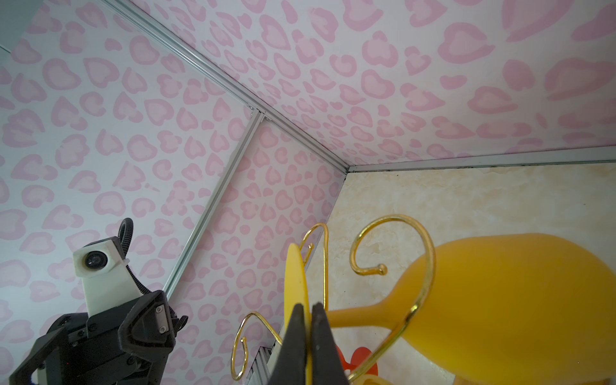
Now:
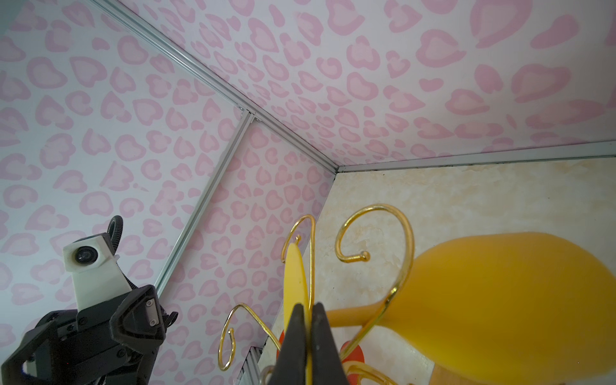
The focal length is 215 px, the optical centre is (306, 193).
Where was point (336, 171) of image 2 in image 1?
[347, 171]
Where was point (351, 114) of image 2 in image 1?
[365, 112]
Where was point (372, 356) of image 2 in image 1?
[386, 365]
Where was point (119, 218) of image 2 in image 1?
[130, 220]
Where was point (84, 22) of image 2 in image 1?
[97, 23]
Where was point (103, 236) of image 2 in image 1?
[113, 240]
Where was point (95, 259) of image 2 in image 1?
[105, 264]
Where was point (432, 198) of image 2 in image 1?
[450, 201]
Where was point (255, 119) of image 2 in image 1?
[265, 118]
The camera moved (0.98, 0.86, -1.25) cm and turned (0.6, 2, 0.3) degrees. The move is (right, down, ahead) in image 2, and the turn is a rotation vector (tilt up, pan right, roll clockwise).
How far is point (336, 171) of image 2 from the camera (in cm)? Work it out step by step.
Same point in image 1: (347, 171)
Lens distortion: small
Corrected for the turn = (347, 171) rotated by (-0.6, -2, -0.3) degrees = (339, 173)
Shift in x = 339 - 336 = 3 px, too small to triangulate
Estimated depth ≈ 91.3 cm
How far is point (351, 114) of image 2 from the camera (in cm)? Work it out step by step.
Same point in image 1: (365, 112)
Lens distortion: small
Corrected for the turn = (365, 112) rotated by (-0.6, -2, -0.3) degrees = (356, 115)
Shift in x = 356 - 351 = 5 px, too small to triangulate
Estimated depth ≈ 55.0 cm
